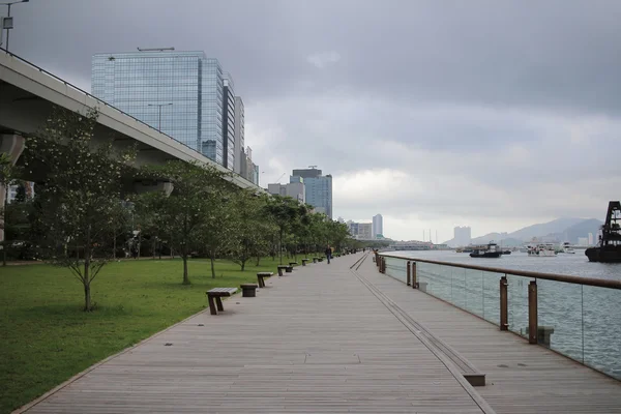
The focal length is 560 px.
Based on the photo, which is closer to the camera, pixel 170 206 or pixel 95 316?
pixel 95 316

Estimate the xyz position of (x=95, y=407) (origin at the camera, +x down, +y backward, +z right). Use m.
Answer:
(1.81, -5.03, -1.94)

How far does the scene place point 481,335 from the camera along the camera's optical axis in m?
9.25

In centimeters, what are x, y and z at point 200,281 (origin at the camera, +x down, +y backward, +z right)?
(314, -2361, -467)

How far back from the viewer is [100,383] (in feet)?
19.3

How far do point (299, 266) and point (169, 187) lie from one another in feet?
39.2

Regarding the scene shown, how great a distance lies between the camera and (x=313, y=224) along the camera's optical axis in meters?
67.1

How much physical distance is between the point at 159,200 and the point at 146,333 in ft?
42.7

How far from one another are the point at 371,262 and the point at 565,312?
46240 millimetres

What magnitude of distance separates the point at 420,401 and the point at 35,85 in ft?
75.5

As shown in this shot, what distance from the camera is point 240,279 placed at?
24.9 m

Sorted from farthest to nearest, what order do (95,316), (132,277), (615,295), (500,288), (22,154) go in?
(22,154)
(132,277)
(95,316)
(500,288)
(615,295)

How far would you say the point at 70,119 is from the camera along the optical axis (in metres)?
13.1

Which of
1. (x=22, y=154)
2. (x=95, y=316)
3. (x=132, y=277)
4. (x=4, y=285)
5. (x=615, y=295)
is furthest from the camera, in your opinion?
(x=22, y=154)

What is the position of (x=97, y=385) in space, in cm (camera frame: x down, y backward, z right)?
(185, -579, -221)

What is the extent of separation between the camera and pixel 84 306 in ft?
43.9

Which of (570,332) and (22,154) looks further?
(22,154)

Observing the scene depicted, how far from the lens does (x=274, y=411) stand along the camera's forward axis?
492 centimetres

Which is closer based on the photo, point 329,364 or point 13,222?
point 329,364

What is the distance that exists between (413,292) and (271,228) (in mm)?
20953

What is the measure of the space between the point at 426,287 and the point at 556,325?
9.51 meters

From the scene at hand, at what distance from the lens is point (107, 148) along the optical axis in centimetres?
1351

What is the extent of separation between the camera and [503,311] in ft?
32.1
